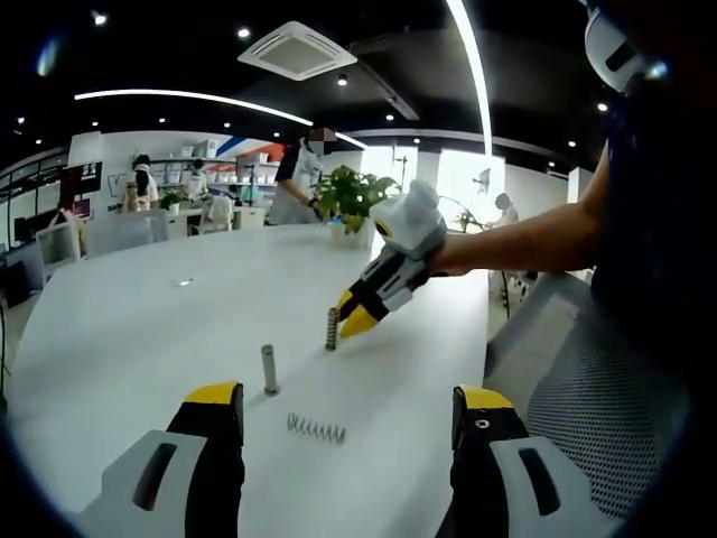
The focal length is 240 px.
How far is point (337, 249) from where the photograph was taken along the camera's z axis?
0.90 m

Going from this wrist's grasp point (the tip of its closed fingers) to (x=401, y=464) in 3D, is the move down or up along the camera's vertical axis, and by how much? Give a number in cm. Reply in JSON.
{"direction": "down", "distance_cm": 9.7}

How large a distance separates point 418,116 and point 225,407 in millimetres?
5460

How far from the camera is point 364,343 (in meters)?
0.33

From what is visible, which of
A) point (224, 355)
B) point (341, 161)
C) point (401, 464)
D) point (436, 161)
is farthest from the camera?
point (341, 161)

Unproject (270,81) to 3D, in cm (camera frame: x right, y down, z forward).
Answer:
(-145.3, -339.1, 285.7)

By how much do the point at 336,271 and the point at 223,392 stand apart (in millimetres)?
551

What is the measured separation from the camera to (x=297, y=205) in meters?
1.57

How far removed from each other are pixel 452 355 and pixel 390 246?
7.12 inches

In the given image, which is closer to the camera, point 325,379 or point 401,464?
point 401,464

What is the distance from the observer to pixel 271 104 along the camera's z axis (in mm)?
3748

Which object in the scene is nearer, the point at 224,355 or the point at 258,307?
the point at 224,355

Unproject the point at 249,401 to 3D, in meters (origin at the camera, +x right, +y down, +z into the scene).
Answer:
(-0.105, 0.124, 0.197)

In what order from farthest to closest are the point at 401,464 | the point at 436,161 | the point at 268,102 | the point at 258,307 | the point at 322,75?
the point at 436,161 → the point at 268,102 → the point at 322,75 → the point at 258,307 → the point at 401,464

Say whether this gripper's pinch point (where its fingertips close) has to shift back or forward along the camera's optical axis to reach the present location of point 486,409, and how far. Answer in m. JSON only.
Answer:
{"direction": "back", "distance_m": 0.038}

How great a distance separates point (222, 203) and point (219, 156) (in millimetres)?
3208

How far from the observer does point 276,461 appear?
14.1 cm

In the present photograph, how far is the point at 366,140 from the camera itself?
5.60 m

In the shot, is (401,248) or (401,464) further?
(401,248)

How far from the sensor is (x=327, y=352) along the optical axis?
0.30 m

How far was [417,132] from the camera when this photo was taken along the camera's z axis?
14.874 feet

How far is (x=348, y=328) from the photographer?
0.920 feet

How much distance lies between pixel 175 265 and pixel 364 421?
662 millimetres

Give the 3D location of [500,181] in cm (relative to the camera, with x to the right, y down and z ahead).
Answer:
(326.0, -216.1, 427.3)

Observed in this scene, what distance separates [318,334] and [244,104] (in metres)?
4.52

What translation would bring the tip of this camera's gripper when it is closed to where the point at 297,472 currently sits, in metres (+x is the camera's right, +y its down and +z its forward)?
(-0.048, 0.094, 0.019)

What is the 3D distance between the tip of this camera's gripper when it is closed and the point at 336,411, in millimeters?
117
